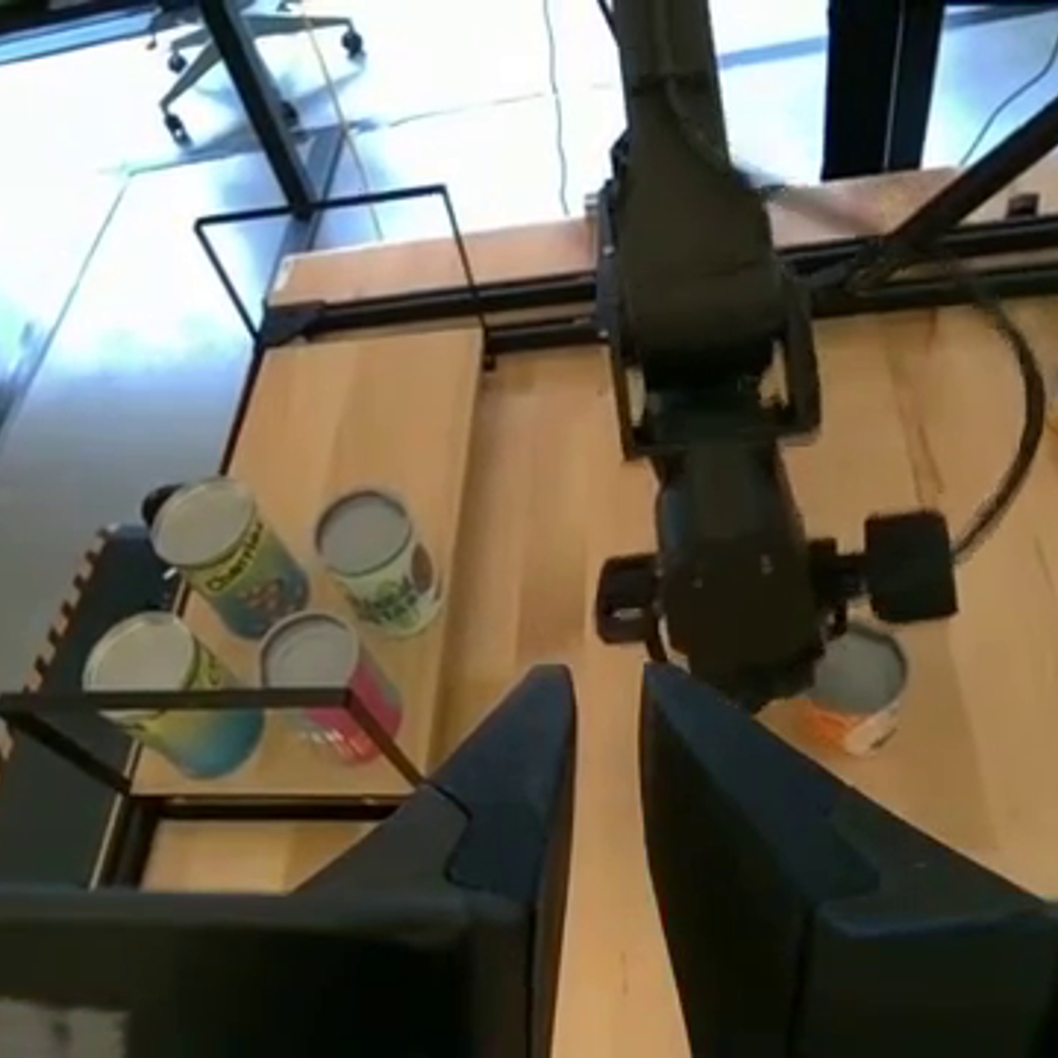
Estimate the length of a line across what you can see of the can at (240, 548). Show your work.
Actual size ~ 5.8 cm
Edges: (191, 582), (269, 529)
Size in the image = sqrt((269 - 191)**2 + (582 - 529)**2) = 94 px
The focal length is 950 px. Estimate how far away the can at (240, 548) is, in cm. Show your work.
Depth = focal length * actual size / size in the image = 950 * 5.8 / 94 = 58.6 cm
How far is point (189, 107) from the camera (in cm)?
298.5
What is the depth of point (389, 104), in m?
2.708
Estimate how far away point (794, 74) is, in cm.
238.6
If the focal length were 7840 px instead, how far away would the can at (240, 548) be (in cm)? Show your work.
Depth = focal length * actual size / size in the image = 7840 * 5.8 / 94 = 483.7 cm
